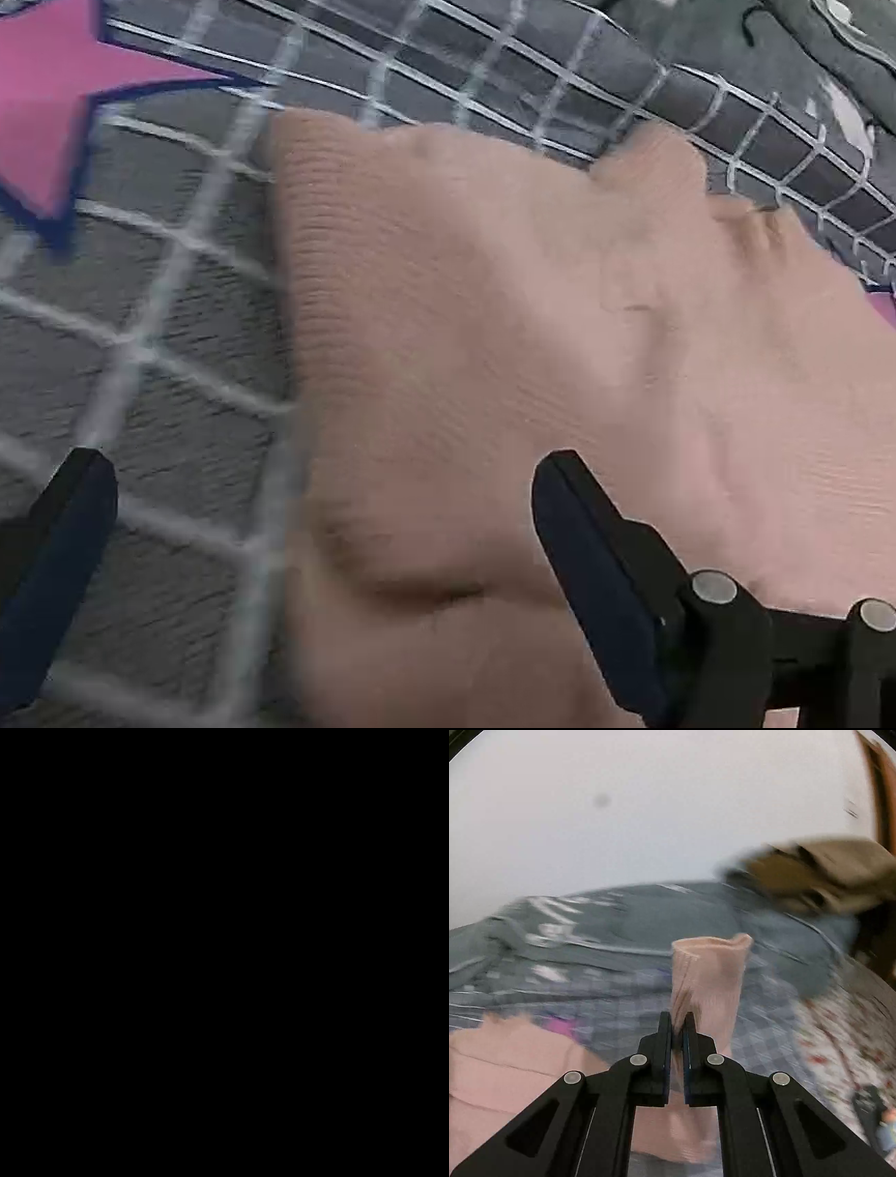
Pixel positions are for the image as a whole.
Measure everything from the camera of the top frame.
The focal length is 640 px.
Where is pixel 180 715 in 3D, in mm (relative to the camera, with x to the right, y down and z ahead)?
(-44, 65, 95)

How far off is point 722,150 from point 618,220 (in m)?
0.135

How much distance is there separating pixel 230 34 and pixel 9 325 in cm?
17.8

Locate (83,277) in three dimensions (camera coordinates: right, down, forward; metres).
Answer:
(-0.091, -0.020, 0.139)

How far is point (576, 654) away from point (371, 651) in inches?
1.62

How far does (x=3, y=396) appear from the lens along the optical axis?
0.113m

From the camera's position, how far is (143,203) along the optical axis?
0.160 meters

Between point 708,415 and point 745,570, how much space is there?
0.179ft

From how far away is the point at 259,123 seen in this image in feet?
0.660

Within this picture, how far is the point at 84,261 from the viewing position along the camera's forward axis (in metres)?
0.142

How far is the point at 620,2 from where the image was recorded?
0.958 feet

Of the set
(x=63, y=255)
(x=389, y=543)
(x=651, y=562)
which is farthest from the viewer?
(x=63, y=255)

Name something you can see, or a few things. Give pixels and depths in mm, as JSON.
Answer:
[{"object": "pink knit sweater", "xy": [543, 316], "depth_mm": 172}, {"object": "pink star", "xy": [4, 89], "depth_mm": 161}]

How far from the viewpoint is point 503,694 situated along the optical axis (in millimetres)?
110

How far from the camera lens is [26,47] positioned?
0.583 ft

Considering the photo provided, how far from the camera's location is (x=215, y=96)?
200 mm

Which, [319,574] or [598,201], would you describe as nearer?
[319,574]

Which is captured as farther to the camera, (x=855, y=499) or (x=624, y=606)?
(x=855, y=499)
